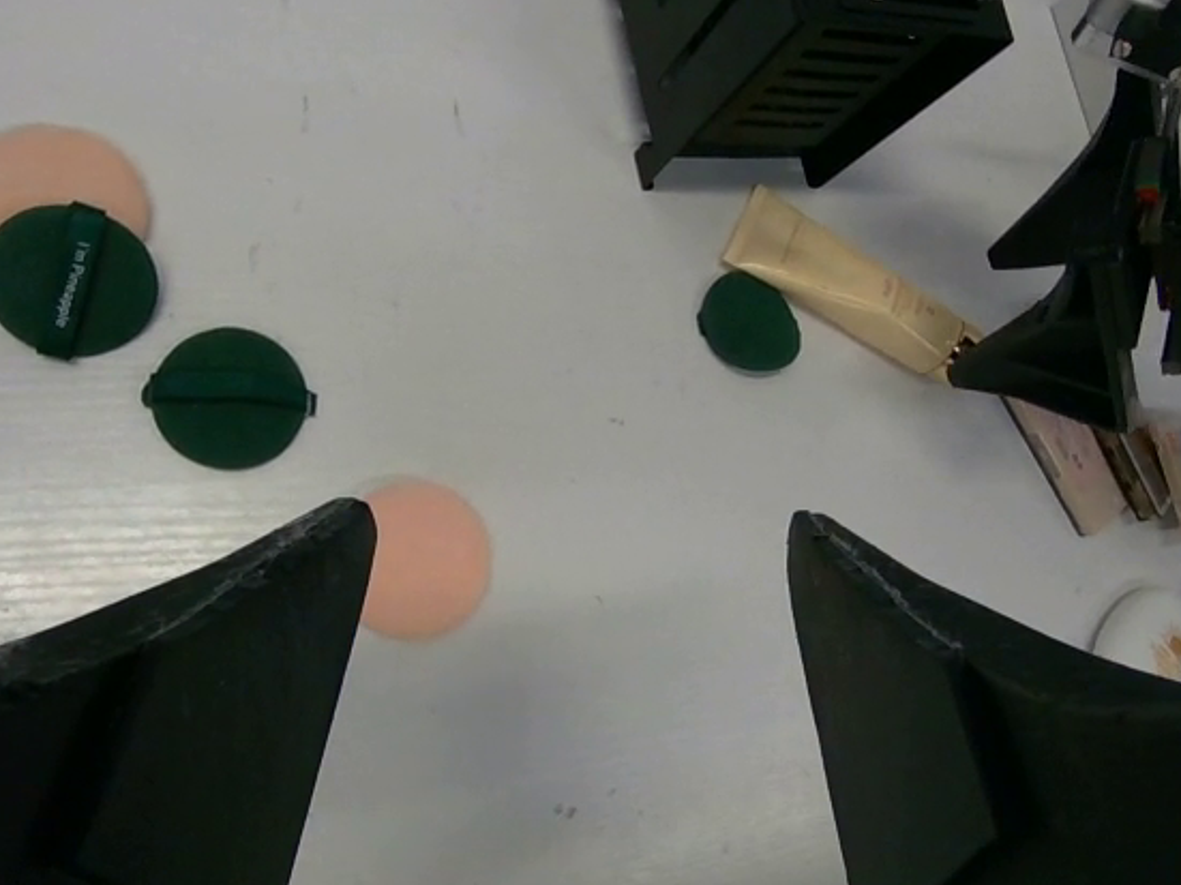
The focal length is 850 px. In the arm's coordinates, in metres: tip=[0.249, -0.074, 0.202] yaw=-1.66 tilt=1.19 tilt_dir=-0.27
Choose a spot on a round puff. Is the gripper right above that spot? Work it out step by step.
Round puff: pixel (425, 556)
Spot straight below the gripper: (397, 597)
Offset right in the picture ≈ 0.010 m
Offset up in the picture ≈ 0.016 m
Picture right, in the arm's axes = (cos(yaw), sin(yaw)) = (cos(-1.66), sin(-1.66)) = (-0.089, -0.996)
Picture up, in the arm's axes = (-sin(yaw), cos(yaw)) = (0.996, -0.089)
Move = offset right * picture right + offset up * picture up = 0.010 * (-0.089, -0.996) + 0.016 * (0.996, -0.089) = (0.015, -0.011) m
Target = tip + move = (0.249, -0.074) + (0.015, -0.011) = (0.264, -0.085) m
Distance to move = sqrt(0.015^2 + (-0.011)^2) = 0.019 m
Lined up (within 0.02 m)? 0.019 < 0.02, so yes
